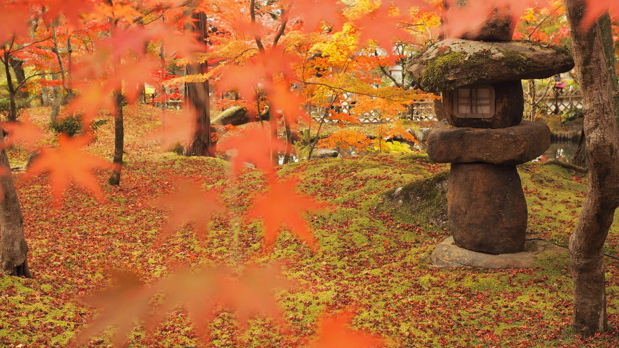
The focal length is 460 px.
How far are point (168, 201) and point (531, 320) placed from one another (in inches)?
151

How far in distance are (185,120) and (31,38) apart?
11.5 metres

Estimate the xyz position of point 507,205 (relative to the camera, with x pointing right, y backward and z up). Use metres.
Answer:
(2.25, -5.25, -0.36)

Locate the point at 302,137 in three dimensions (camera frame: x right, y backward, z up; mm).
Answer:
(-185, -11570, 920)

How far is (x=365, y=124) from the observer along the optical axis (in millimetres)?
21266

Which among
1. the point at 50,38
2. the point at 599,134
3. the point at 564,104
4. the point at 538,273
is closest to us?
the point at 599,134

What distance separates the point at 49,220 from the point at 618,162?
7.31m

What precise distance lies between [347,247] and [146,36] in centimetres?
507

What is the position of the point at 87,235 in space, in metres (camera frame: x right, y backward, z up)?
(-3.02, -6.28, -0.84)

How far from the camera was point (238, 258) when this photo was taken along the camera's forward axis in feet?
4.17

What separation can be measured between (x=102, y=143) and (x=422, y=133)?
10.9 m

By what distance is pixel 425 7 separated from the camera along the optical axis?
198 centimetres

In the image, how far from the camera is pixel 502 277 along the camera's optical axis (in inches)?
194

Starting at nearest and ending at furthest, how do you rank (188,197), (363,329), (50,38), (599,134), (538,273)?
(188,197), (599,134), (363,329), (538,273), (50,38)

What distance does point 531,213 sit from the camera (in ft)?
23.7

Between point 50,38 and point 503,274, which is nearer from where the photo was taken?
point 503,274

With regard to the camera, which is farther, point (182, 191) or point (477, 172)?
point (477, 172)

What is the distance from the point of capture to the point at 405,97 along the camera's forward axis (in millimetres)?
7566

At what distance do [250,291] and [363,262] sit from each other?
4.65m

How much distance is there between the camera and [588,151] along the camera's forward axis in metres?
3.29

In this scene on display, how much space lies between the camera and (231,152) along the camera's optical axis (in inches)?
56.7

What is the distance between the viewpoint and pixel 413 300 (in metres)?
4.62
